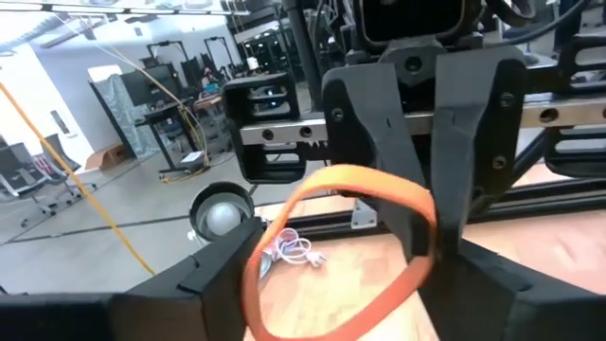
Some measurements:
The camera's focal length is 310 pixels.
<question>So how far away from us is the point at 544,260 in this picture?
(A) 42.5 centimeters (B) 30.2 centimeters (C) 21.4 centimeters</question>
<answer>A</answer>
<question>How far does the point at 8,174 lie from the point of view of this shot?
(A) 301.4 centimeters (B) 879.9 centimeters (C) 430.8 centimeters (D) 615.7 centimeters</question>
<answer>C</answer>
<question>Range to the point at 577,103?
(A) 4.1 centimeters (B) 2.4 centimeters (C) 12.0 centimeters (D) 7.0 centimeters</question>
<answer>C</answer>
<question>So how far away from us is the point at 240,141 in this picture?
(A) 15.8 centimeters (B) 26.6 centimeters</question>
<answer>A</answer>
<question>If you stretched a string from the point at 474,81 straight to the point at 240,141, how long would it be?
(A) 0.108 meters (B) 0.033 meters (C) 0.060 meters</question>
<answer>A</answer>
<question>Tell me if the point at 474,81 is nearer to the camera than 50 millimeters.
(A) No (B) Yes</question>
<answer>A</answer>
